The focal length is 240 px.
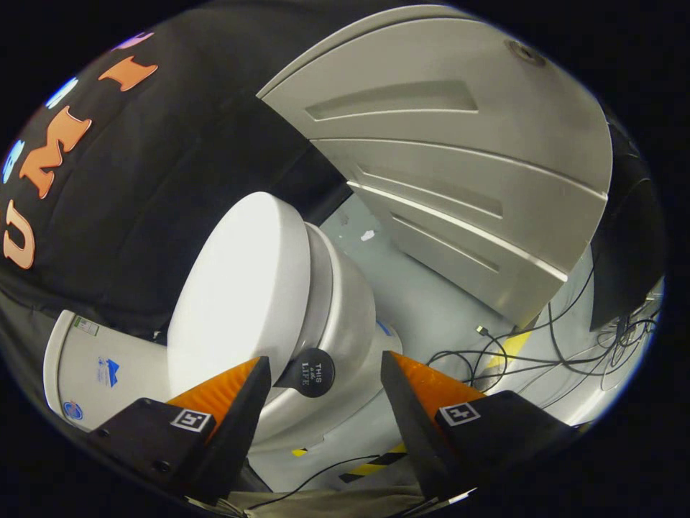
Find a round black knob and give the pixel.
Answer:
[307,372]

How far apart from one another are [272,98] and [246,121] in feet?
1.770

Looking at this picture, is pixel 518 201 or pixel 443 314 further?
pixel 443 314

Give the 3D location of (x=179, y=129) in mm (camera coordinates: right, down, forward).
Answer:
(-542, -521, 528)

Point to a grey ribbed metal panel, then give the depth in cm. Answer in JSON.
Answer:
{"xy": [455, 165], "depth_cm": 18.7}

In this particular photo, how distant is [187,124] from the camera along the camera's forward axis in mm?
539

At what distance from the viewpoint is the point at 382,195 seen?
37.1cm

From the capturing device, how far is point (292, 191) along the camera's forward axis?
0.945 m

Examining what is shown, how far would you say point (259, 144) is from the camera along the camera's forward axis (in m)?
0.738

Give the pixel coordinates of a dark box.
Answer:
[627, 244]

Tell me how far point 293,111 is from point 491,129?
293 millimetres

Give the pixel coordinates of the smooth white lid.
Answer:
[246, 288]

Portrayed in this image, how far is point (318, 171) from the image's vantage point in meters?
0.955

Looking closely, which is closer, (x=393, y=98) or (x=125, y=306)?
(x=393, y=98)

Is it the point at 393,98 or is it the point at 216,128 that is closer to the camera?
the point at 393,98

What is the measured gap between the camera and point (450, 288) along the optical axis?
49.8cm

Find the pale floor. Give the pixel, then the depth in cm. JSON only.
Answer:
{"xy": [433, 309], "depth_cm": 49.3}

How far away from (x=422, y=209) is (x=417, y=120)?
0.164 meters

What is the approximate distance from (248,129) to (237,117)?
7.3 centimetres

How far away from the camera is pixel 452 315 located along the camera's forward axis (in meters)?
0.459

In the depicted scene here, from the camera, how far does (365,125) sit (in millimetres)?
226

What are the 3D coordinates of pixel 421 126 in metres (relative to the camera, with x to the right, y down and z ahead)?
(0.070, -0.134, 0.170)
